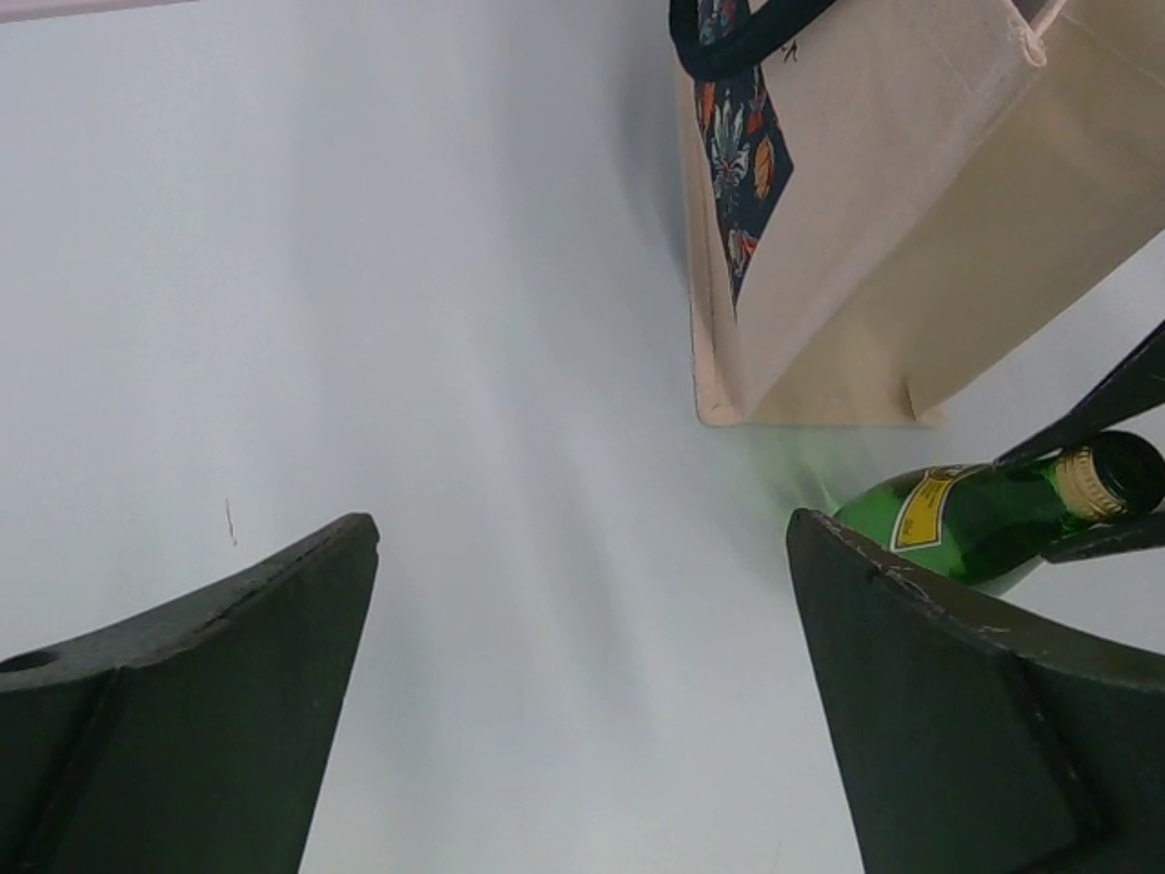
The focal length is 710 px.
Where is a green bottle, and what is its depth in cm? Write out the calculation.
Location: (976, 523)
Edges: (996, 469), (1018, 579)
Size in pixels = √((1018 − 996)² + (579 − 469)²) = 112 px
Actual size ≈ 4.2 cm
Depth = focal length × actual size ÷ size in pixels = 710 × 4.2 ÷ 112 = 26.6 cm
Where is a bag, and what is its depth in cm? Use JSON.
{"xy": [916, 177], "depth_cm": 22.8}
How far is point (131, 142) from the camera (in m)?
0.442
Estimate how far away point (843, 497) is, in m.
0.402
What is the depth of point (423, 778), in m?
0.331
